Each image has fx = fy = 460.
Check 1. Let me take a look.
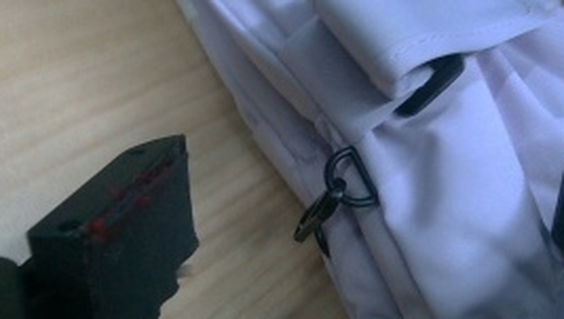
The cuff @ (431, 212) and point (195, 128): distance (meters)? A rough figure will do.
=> 0.08m
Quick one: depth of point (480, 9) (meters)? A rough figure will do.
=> 0.10m
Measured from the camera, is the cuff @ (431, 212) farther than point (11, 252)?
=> No
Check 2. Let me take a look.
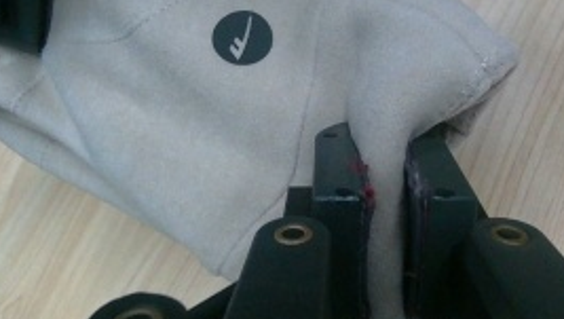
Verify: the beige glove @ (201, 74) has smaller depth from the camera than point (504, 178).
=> Yes
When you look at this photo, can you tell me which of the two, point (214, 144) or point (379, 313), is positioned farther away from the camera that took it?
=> Point (214, 144)
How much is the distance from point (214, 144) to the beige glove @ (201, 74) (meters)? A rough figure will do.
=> 0.02m
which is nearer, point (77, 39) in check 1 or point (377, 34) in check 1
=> Point (377, 34) in check 1
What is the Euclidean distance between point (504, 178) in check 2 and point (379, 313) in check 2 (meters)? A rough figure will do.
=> 0.12m
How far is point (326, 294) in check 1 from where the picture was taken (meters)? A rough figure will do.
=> 0.13m
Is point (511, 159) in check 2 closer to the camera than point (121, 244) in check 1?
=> No
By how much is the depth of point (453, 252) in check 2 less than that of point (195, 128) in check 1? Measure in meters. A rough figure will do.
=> 0.06m
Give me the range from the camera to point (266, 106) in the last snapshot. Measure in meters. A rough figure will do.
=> 0.12m
